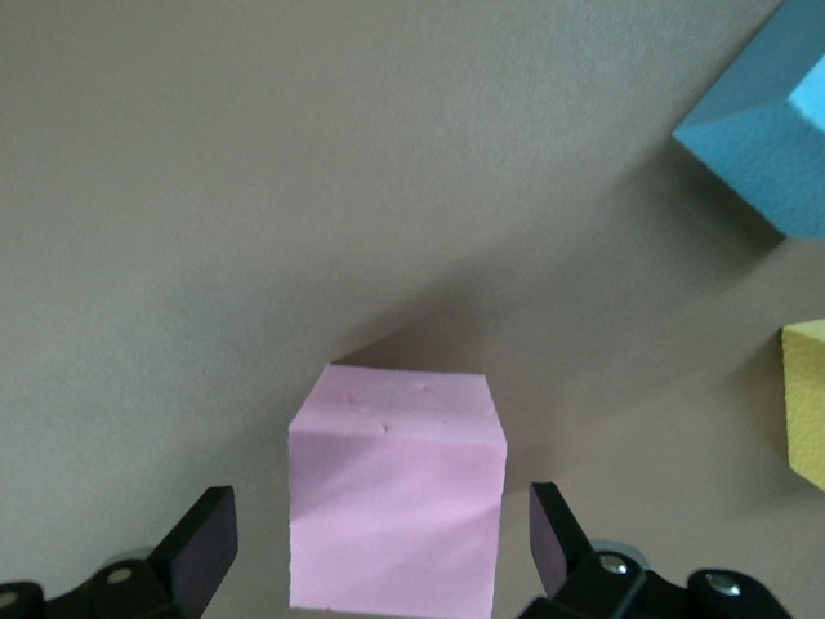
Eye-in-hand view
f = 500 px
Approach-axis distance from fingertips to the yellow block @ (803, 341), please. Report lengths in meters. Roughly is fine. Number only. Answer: 0.02
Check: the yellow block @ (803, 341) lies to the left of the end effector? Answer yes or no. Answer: no
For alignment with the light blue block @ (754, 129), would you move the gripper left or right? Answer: right
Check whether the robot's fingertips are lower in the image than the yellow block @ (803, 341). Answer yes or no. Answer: yes
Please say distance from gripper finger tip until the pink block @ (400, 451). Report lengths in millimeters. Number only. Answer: 35
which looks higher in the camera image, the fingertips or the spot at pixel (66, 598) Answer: the fingertips
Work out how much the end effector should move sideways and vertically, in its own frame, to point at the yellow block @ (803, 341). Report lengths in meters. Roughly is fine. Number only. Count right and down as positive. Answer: (0.15, -0.05)
